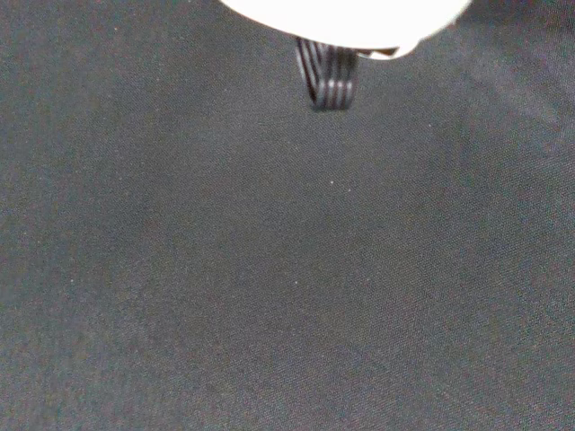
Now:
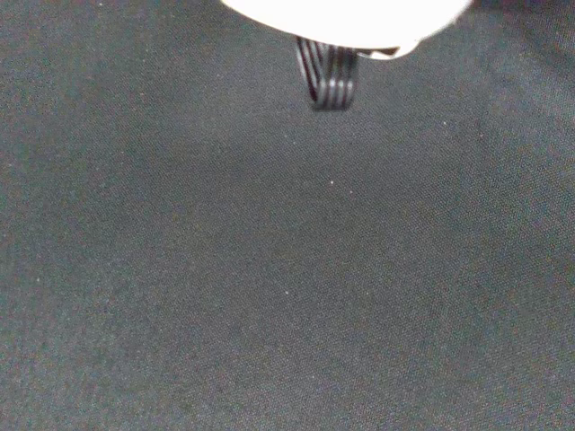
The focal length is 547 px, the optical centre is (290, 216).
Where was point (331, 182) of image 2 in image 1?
[332, 182]
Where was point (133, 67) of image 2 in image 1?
[148, 86]
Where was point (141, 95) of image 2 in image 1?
[157, 110]
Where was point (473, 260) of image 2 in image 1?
[460, 246]
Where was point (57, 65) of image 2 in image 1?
[79, 87]
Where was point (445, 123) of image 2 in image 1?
[430, 125]
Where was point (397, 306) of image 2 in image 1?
[395, 290]
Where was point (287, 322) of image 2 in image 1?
[297, 309]
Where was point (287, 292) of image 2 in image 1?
[296, 282]
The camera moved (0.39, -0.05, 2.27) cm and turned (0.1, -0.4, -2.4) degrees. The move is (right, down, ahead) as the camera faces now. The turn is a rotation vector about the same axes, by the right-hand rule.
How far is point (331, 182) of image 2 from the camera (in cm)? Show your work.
Same point in image 1: (332, 182)
Lens distortion: small
With the camera's turn undone = (332, 182) rotated by (-0.1, 0.4, 2.4) degrees = (337, 185)
Disparity in x = 337 − 331 = 6 px, too small to triangulate
Depth ≈ 19.2 cm
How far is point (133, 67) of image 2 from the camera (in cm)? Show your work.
Same point in image 1: (148, 86)
Lens distortion: small
With the camera's turn undone = (148, 86) rotated by (-0.1, 0.4, 2.4) degrees = (158, 81)
Disparity in x = 158 − 133 = 25 px
Pixels from centre = 158 − 290 = -132 px
Depth = (focal length × move right − pixels from centre × move ahead) / disparity = (547 × 0.39 − (-132) × 2.27) / 25 = (213.33 − (-299.64)) / 25 = 512.97 / 25 = 20.5 cm
